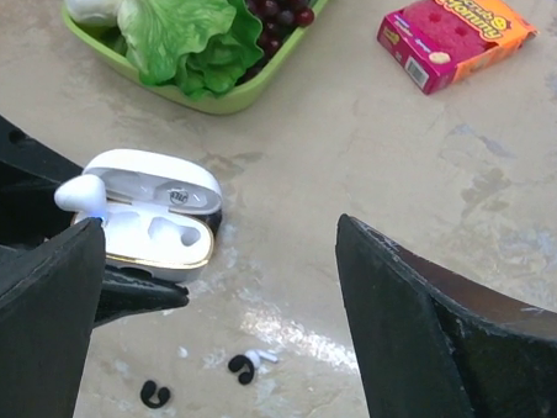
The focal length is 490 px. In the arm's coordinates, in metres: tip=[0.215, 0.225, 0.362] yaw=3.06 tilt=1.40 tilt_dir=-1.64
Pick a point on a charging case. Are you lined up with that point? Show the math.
Charging case: pixel (162, 197)
Going straight down, the gripper lands at: (249, 374)
Offset right in the picture ≈ -0.024 m
Offset up in the picture ≈ 0.025 m
Picture right, in the arm's axes = (cos(yaw), sin(yaw)) = (cos(3.06), sin(3.06)) = (-0.997, 0.082)
Picture up, in the arm's axes = (-sin(yaw), cos(yaw)) = (-0.082, -0.997)
Move = offset right × picture right + offset up × picture up = -0.024 × (-0.997, 0.082) + 0.025 × (-0.082, -0.997) = (0.022, -0.027) m
Goal = tip + move = (0.215, 0.225) + (0.022, -0.027) = (0.237, 0.198) m
Length of the move = √(0.022² + (-0.027)²) = 0.035 m
Lined up (within 0.02 m)? 0.035 ≥ 0.02, so no
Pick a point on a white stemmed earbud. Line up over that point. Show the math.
White stemmed earbud: pixel (83, 195)
Going straight down, the gripper lands at: (249, 374)
Offset right in the picture ≈ -0.050 m
Offset up in the picture ≈ 0.018 m
Picture right, in the arm's axes = (cos(yaw), sin(yaw)) = (cos(3.06), sin(3.06)) = (-0.997, 0.082)
Picture up, in the arm's axes = (-sin(yaw), cos(yaw)) = (-0.082, -0.997)
Move = offset right × picture right + offset up × picture up = -0.050 × (-0.997, 0.082) + 0.018 × (-0.082, -0.997) = (0.048, -0.022) m
Goal = tip + move = (0.215, 0.225) + (0.048, -0.022) = (0.263, 0.203) m
Length of the move = √(0.048² + (-0.022)²) = 0.053 m
Lined up before the move (within 0.02 m)? 0.053 ≥ 0.02, so no
